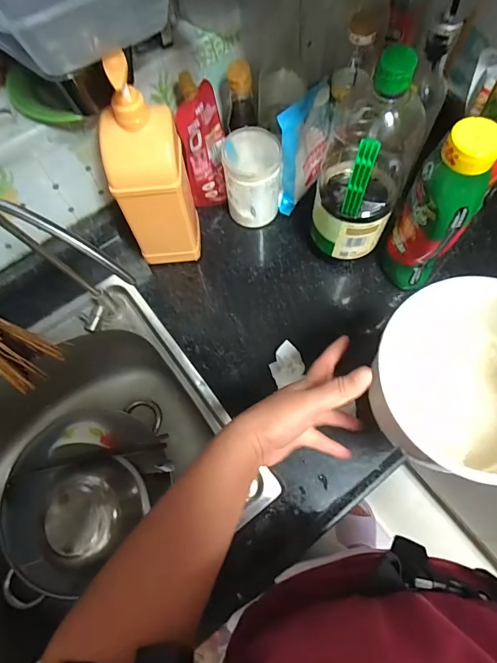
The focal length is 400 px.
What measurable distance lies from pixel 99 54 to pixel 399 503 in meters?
1.242

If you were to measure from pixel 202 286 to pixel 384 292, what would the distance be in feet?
0.903

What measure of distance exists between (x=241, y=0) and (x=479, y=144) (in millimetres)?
356

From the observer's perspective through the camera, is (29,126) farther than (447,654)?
Yes

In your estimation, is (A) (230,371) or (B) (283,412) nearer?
(B) (283,412)

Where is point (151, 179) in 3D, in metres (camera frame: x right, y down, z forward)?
(-0.114, -0.179, 0.470)

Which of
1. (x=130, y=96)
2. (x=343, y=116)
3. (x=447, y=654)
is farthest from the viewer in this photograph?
(x=343, y=116)

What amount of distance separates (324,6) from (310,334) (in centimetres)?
49.6

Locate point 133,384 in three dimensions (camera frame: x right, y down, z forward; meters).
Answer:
(-0.220, 0.101, 0.762)

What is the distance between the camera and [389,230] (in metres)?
0.578

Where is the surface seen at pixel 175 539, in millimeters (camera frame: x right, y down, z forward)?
(-55, 155, 299)

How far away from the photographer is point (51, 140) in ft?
1.578

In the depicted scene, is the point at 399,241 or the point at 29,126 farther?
the point at 399,241

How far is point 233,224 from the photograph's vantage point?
0.659 m

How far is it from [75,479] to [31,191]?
0.445 meters

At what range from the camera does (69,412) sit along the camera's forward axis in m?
0.732

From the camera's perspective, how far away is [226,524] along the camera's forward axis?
314 millimetres

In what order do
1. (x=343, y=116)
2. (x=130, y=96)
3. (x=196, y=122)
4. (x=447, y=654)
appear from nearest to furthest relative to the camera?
(x=447, y=654)
(x=130, y=96)
(x=196, y=122)
(x=343, y=116)

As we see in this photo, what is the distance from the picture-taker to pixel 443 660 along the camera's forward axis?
218mm

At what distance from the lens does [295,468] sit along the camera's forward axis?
51.2 centimetres

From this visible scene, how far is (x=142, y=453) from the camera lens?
25.38 inches

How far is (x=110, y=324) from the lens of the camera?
2.001ft

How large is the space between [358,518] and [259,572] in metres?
0.841
